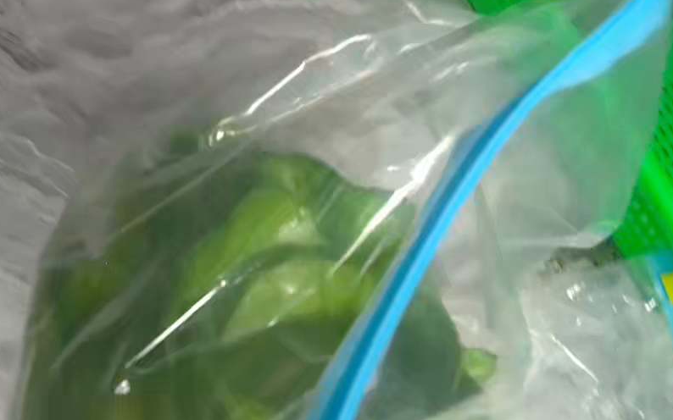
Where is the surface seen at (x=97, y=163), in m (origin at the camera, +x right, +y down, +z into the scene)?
(-0.154, -0.028, 0.352)

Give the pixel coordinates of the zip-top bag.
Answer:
[532,104]

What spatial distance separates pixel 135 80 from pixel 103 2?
65 mm

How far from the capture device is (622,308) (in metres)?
0.356

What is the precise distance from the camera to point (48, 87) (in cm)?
36.6

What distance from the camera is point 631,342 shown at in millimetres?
351

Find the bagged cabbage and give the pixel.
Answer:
(242, 316)

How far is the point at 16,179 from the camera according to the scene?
0.345m

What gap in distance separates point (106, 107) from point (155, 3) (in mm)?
82

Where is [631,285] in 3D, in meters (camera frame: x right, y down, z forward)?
(0.176, 0.042, 0.360)

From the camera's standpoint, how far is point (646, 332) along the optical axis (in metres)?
0.353

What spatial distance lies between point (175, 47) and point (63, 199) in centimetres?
12.2

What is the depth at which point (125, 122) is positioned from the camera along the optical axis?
363 mm

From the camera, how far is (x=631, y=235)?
0.356 metres

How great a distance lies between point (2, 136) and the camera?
0.353 m
